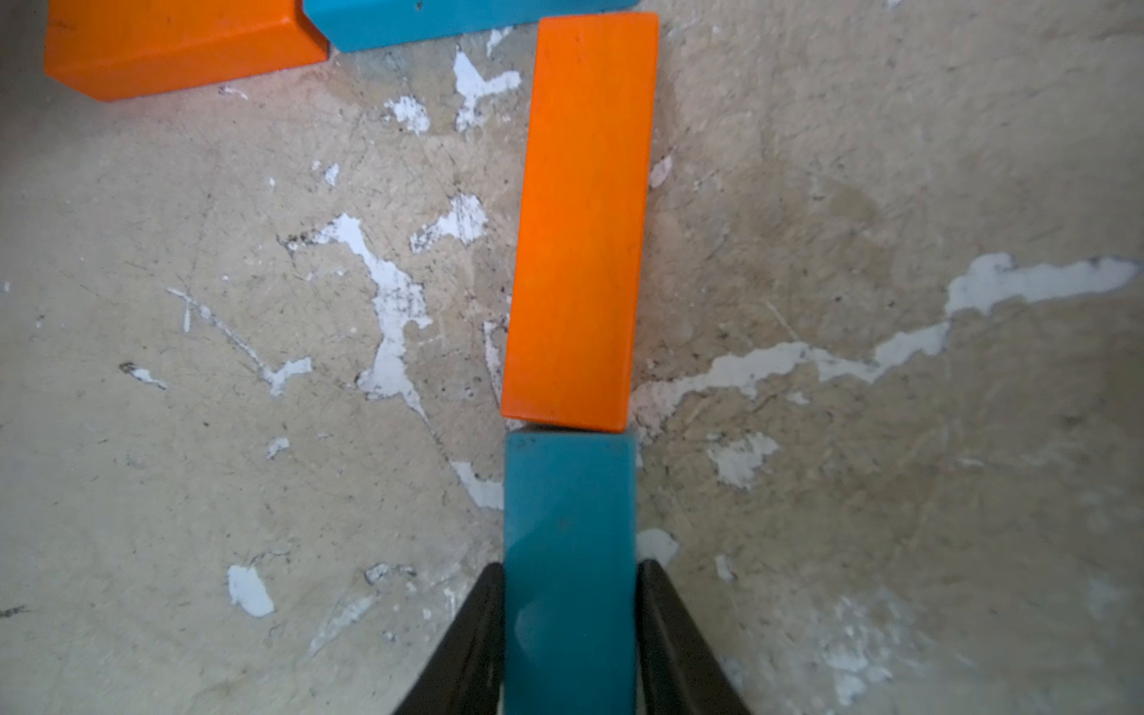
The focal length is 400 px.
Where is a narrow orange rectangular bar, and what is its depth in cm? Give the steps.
Position in the image: (593, 80)
Opposite edges: (521, 213), (643, 223)
Span in pixels = √((643 − 521)² + (223 − 213)²) = 122 px
Real span ≈ 2.8 cm
Distance from the camera = focal length × real span ÷ span in pixels = 400 × 2.8 ÷ 122 = 9.2 cm
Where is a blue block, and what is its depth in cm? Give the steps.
Position in the image: (569, 472)
Opposite edges: (505, 572), (635, 572)
Span in pixels = 635 − 505 = 130 px
Real span ≈ 2.8 cm
Distance from the camera = focal length × real span ÷ span in pixels = 400 × 2.8 ÷ 130 = 8.6 cm
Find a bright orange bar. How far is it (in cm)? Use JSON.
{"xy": [121, 48], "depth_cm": 11.9}
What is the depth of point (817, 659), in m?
0.091
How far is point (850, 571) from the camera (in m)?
0.091
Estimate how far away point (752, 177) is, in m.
0.099
